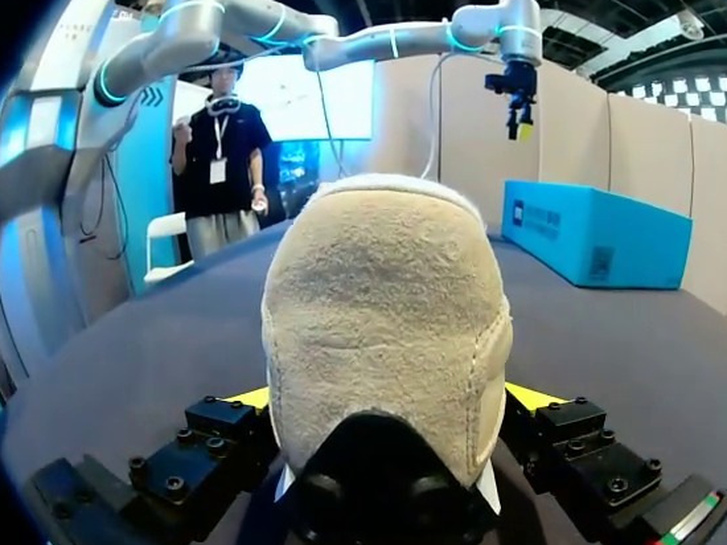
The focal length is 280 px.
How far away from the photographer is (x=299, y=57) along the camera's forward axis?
145.4 centimetres

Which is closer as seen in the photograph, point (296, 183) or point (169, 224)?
point (169, 224)

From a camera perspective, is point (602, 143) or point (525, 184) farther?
point (602, 143)

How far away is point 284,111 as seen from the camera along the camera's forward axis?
1.588 metres

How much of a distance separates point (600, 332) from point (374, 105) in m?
2.062

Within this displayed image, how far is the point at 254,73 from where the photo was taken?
56.67 inches

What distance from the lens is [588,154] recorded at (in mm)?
1399

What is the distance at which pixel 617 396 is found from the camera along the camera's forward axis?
0.116 metres

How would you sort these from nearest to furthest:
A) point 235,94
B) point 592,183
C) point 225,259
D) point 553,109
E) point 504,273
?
point 504,273 → point 225,259 → point 235,94 → point 553,109 → point 592,183

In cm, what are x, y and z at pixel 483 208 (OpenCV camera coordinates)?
(78.2, -43.5, 169.0)

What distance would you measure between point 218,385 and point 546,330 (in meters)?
0.277

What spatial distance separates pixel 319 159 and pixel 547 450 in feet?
7.753

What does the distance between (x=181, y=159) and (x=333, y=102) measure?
1.070 m

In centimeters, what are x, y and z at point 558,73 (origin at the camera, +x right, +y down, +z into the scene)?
(127.8, -142.8, 119.5)

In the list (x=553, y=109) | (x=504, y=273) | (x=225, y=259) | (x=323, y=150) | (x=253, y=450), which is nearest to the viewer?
(x=253, y=450)

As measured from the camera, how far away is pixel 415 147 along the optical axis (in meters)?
1.779

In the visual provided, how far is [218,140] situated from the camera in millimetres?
1109

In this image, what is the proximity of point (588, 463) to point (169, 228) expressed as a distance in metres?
2.229

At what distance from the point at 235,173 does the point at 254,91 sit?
0.785 m

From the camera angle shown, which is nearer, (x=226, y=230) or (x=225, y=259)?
(x=225, y=259)

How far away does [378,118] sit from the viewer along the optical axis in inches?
71.29

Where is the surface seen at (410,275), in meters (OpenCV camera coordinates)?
(0.008, 0.001, 0.044)

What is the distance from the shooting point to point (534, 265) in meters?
0.399
